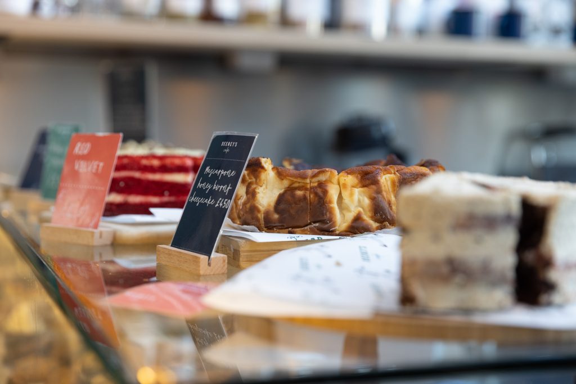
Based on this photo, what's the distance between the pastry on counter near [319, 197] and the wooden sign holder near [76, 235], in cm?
about 31.5 cm
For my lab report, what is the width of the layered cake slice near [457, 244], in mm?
about 108 mm
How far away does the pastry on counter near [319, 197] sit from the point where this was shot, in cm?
about 111.2 cm
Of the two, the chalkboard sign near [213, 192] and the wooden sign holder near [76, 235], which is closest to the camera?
the chalkboard sign
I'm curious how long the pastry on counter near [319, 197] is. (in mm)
about 213 mm
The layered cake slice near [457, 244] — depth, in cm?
about 81.9 cm
